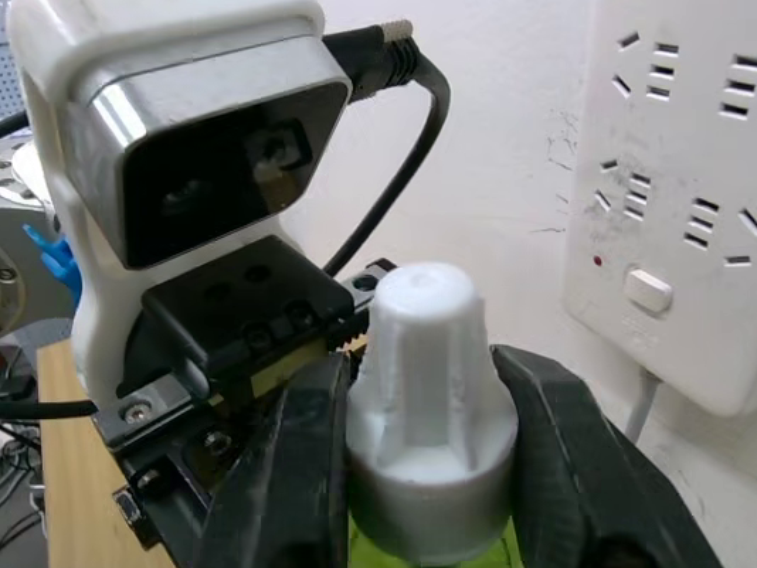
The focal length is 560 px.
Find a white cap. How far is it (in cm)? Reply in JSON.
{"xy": [433, 411], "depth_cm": 7.3}
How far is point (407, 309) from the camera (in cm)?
7.1
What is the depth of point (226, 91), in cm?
8.2
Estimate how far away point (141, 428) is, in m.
0.114
